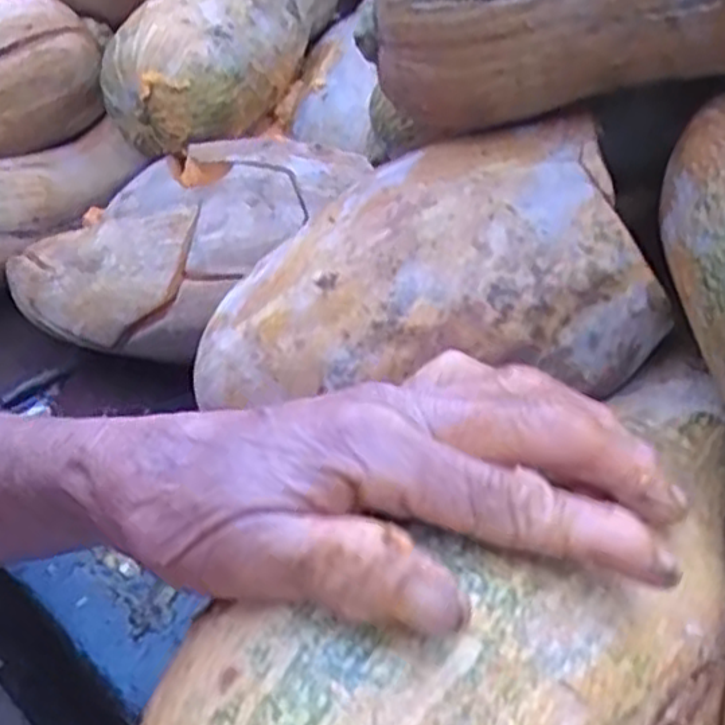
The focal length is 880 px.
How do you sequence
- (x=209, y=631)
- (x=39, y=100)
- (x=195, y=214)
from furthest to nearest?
(x=39, y=100), (x=195, y=214), (x=209, y=631)

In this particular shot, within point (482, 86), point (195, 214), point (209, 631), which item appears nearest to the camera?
point (209, 631)

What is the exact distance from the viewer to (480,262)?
1.187 feet

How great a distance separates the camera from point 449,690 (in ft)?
0.711

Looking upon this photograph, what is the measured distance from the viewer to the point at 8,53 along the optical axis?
573mm

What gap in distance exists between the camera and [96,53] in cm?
60.4

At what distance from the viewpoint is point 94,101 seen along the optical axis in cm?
61.2

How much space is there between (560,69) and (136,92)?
0.293m

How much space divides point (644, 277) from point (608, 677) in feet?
0.626

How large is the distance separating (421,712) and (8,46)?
52.4 centimetres

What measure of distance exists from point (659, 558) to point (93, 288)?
1.201 feet

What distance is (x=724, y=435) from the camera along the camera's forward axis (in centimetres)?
36.5

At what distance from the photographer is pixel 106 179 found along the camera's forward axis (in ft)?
2.019

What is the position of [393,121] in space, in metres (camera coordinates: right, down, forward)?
(0.016, -0.125, 0.450)

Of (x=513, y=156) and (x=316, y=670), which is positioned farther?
(x=513, y=156)

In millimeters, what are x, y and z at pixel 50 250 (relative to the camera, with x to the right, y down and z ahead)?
(-186, -67, 524)

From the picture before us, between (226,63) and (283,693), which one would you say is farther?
(226,63)

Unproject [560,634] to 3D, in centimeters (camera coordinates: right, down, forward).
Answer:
(5.2, 7.2, 23.4)

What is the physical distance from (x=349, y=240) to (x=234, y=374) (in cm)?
8.2

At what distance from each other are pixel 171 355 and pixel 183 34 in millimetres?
202

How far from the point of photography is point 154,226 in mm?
499

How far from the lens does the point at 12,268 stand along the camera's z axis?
0.532m

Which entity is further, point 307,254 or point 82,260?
point 82,260
